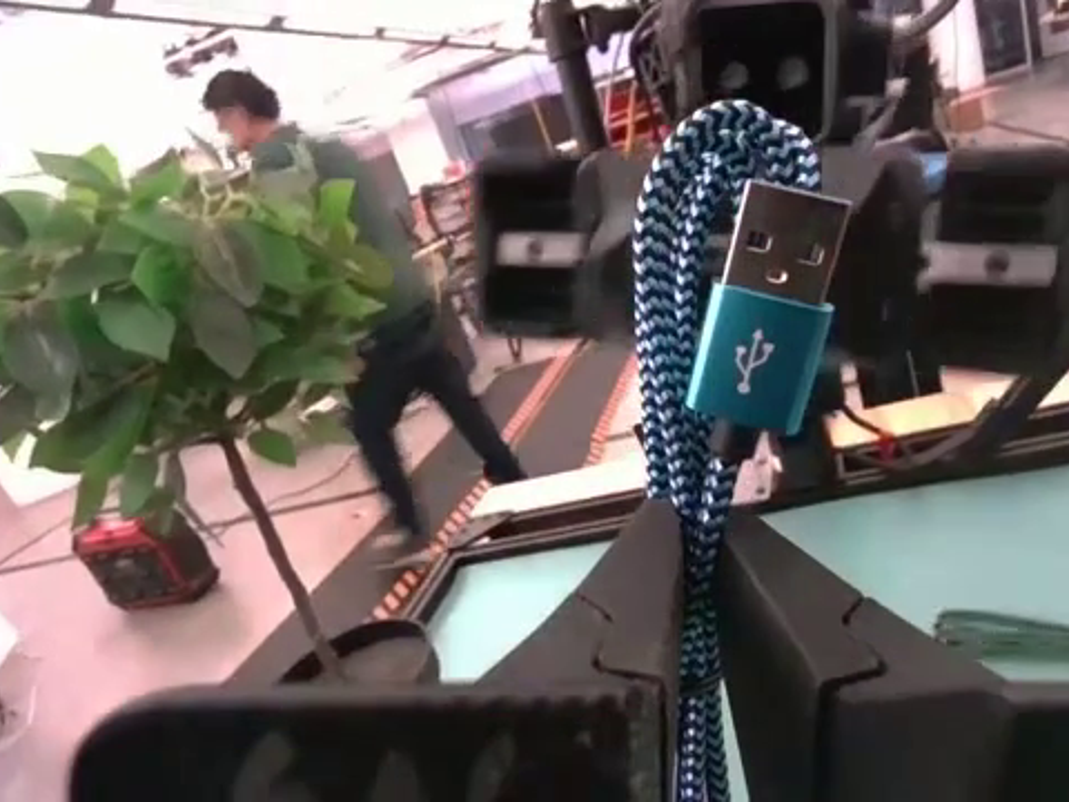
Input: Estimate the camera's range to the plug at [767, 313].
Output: Its depth is about 9.0 cm.
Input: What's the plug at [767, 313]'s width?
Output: Close to 1.5 cm.
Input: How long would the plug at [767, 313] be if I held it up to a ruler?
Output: It's about 3.0 cm long.
